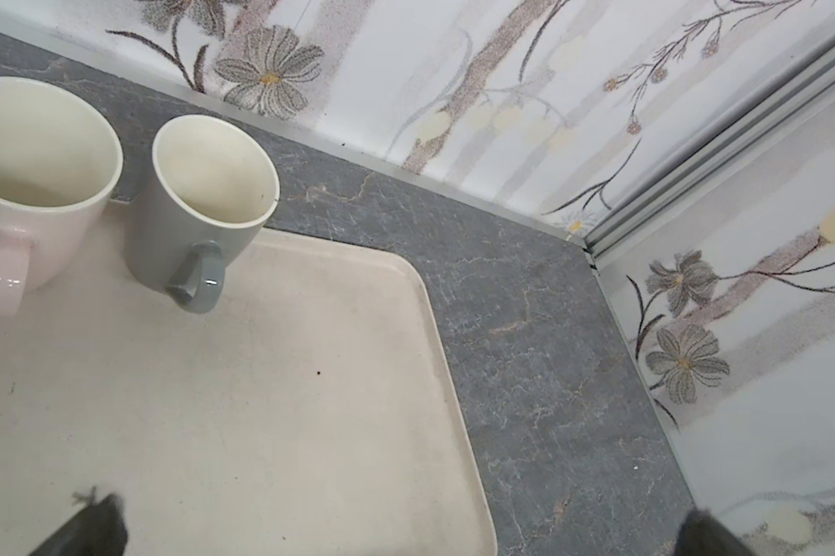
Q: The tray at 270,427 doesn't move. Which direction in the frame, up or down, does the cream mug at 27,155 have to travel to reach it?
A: down
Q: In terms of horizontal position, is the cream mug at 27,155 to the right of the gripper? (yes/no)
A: no
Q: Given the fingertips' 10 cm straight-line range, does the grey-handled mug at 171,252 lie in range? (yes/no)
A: no
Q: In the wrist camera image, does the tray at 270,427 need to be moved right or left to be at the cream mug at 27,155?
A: left
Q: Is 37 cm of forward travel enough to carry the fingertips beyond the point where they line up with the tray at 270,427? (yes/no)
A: yes
